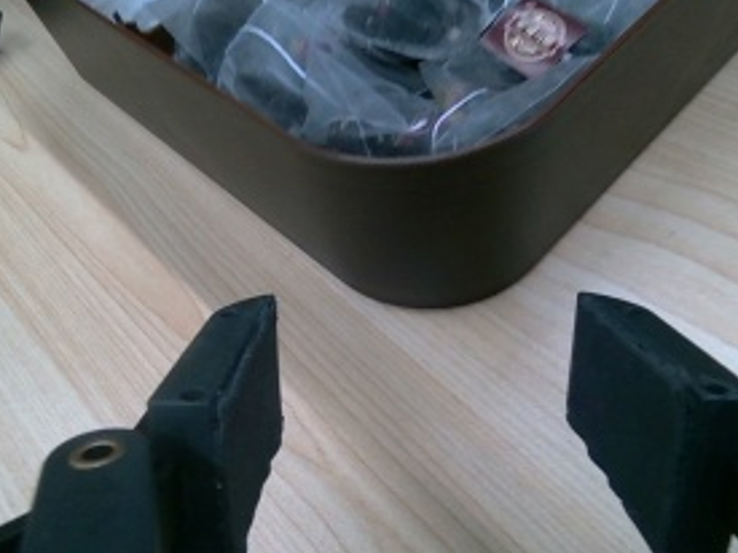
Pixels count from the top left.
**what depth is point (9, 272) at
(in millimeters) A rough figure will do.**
~214 millimeters.

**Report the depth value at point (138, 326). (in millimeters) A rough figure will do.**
~191 millimeters.

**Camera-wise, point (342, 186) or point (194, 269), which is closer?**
Point (342, 186).

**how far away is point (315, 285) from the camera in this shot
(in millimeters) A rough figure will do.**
~188 millimeters.

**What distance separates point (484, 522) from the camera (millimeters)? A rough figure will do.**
~142 millimeters.

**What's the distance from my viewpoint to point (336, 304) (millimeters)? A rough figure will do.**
~183 millimeters.

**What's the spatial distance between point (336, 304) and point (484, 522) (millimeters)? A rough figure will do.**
~77 millimeters.

